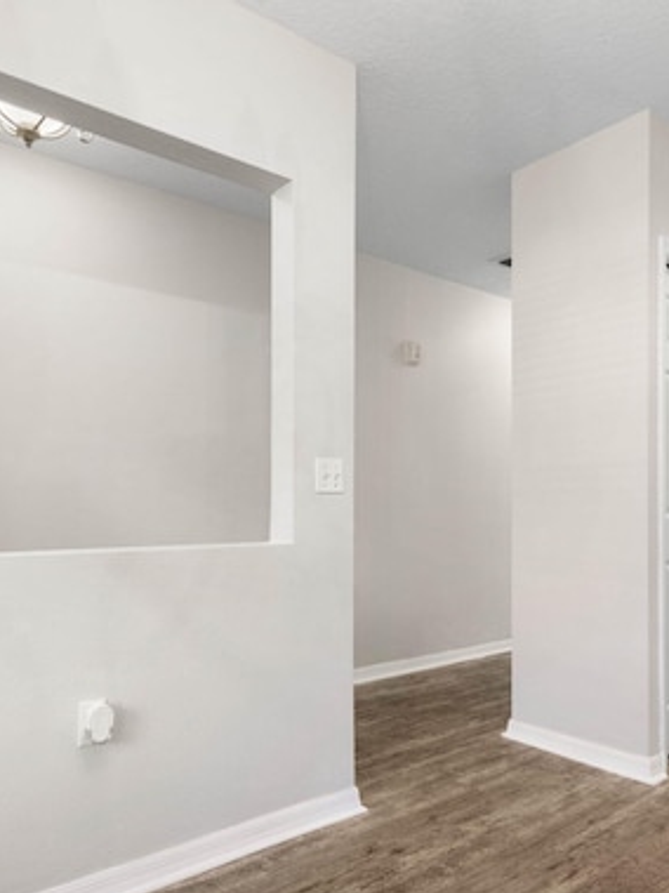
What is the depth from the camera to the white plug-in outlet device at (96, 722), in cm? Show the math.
Edge pixels: (97, 698), (97, 744)
Actual size across the view ≈ 12.6 cm
Size in pixels = 744 - 698 = 46 px
Focal length ≈ 660 px
Depth = focal length · actual size / size in pixels = 660 · 12.6 / 46 = 180.8 cm
